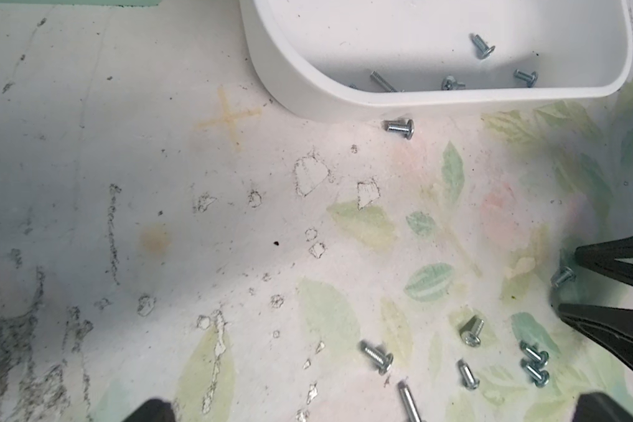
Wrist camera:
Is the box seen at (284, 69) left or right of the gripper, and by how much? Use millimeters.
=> left 39 mm
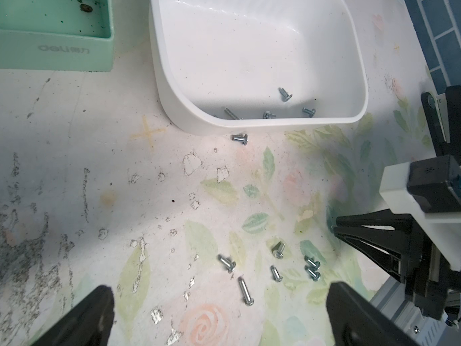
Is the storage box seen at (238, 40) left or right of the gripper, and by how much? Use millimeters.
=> right 19 mm
